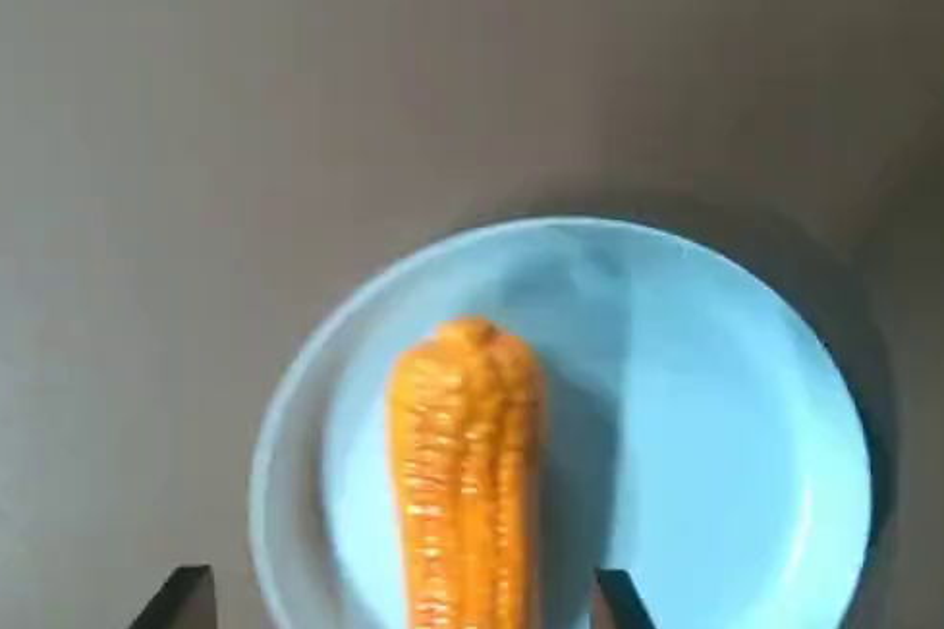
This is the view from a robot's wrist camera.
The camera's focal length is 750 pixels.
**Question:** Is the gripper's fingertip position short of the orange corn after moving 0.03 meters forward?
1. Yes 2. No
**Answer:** 1

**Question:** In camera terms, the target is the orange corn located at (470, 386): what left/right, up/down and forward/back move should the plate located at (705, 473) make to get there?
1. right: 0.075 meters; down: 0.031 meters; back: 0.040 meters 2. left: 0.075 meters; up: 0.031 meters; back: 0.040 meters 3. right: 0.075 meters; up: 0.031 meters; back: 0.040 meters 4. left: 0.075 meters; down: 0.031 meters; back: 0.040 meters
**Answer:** 2

